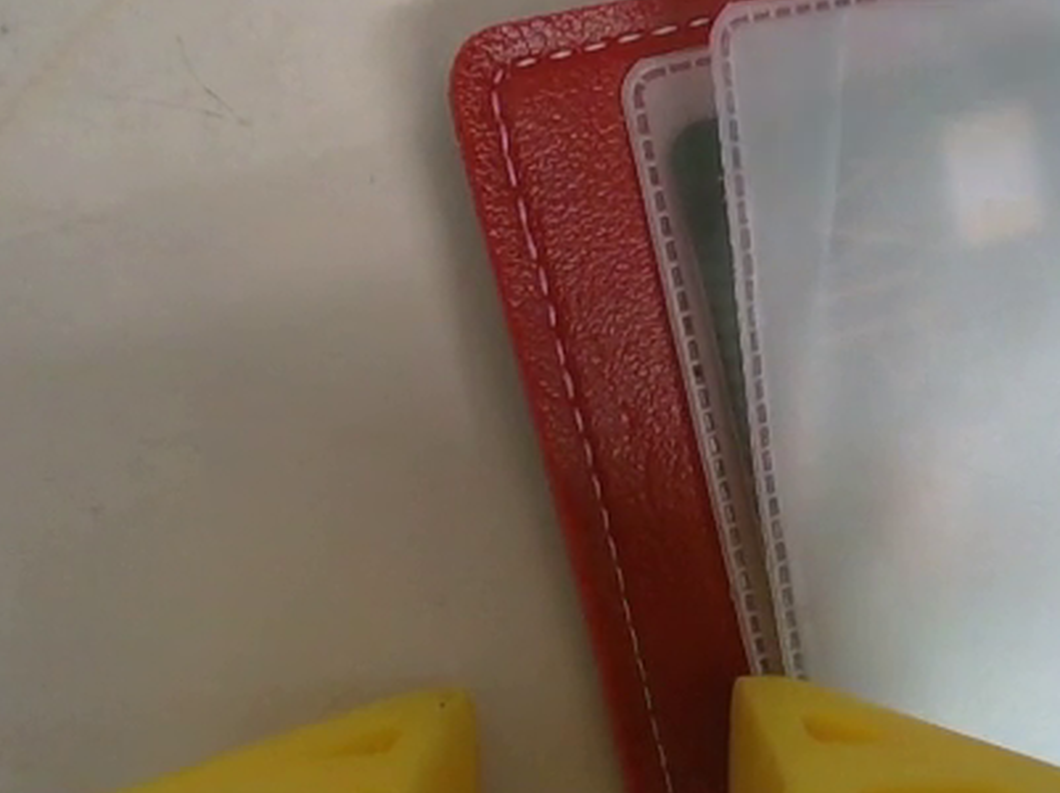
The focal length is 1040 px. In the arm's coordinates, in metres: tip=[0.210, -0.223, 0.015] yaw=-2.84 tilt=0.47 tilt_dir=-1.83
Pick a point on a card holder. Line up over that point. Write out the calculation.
Card holder: at (577, 371)
Where the gripper would land: (600, 728)
Offset right in the image ≈ -0.003 m
Offset up in the image ≈ 0.032 m
Image right, in the arm's axes = (cos(yaw), sin(yaw)) = (cos(-2.84), sin(-2.84)) = (-0.955, -0.297)
Image up, in the arm's axes = (-sin(yaw), cos(yaw)) = (0.297, -0.955)
Move = offset right * image right + offset up * image up = -0.003 * (-0.955, -0.297) + 0.032 * (0.297, -0.955) = (0.012, -0.030) m
Goal = tip + move = (0.210, -0.223) + (0.012, -0.030) = (0.222, -0.253) m
Length of the move = sqrt(0.012^2 + (-0.030)^2) = 0.032 m
Lined up before the move (within 0.02 m)? 0.032 >= 0.02, so no
